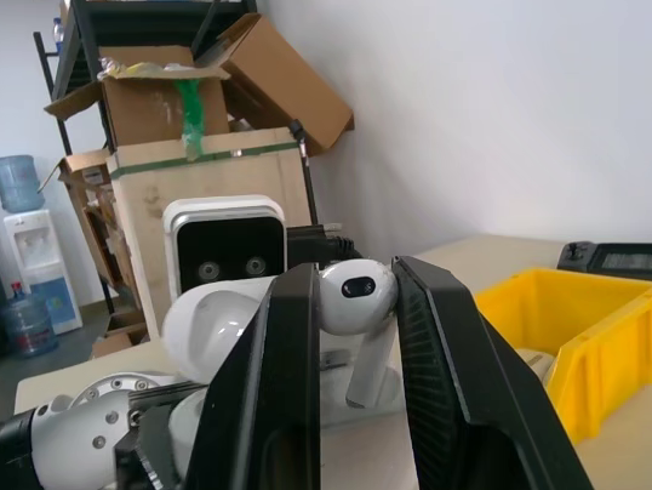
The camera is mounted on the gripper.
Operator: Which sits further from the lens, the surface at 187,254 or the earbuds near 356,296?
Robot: surface at 187,254
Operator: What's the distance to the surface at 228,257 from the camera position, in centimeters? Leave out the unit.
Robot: 19.4
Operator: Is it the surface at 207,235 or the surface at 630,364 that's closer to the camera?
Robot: surface at 207,235
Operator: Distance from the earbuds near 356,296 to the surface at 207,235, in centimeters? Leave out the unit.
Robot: 10.9
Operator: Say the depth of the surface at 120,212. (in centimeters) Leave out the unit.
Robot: 102.5
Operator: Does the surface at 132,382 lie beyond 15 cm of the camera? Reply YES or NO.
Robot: YES
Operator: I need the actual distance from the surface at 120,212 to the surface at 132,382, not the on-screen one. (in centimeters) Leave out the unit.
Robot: 86.5
